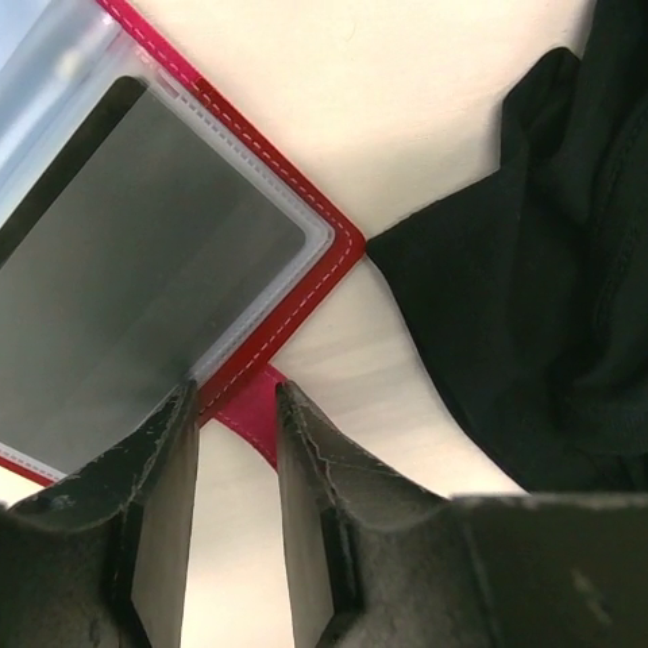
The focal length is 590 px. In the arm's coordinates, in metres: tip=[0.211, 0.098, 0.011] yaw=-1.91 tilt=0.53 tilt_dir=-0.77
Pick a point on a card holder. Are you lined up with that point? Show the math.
Card holder: at (31, 243)
Going straight down, the gripper lands at: (231, 383)
Error right in the picture ≈ -0.043 m
Error up in the picture ≈ 0.042 m
Picture right, in the arm's axes = (cos(yaw), sin(yaw)) = (cos(-1.91), sin(-1.91)) = (-0.333, -0.943)
Picture up, in the arm's axes = (-sin(yaw), cos(yaw)) = (0.943, -0.333)
Move = error right × picture right + error up × picture up = -0.043 × (-0.333, -0.943) + 0.042 × (0.943, -0.333) = (0.054, 0.027) m
Goal = tip + move = (0.211, 0.098) + (0.054, 0.027) = (0.265, 0.125) m
Distance to move = √(0.054² + 0.027²) = 0.060 m
Lined up (within 0.02 m)? 0.060 ≥ 0.02, so no
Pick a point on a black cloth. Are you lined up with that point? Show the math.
Black cloth: at (604, 277)
Going straight down, the gripper lands at: (231, 383)
Error right in the picture ≈ 0.092 m
Error up in the picture ≈ 0.028 m
Picture right, in the arm's axes = (cos(yaw), sin(yaw)) = (cos(-1.91), sin(-1.91)) = (-0.333, -0.943)
Picture up, in the arm's axes = (-sin(yaw), cos(yaw)) = (0.943, -0.333)
Move = error right × picture right + error up × picture up = 0.092 × (-0.333, -0.943) + 0.028 × (0.943, -0.333) = (-0.004, -0.096) m
Goal = tip + move = (0.211, 0.098) + (-0.004, -0.096) = (0.207, 0.002) m
Distance to move = √((-0.004)² + (-0.096)²) = 0.096 m
Lined up (within 0.02 m)? 0.096 ≥ 0.02, so no
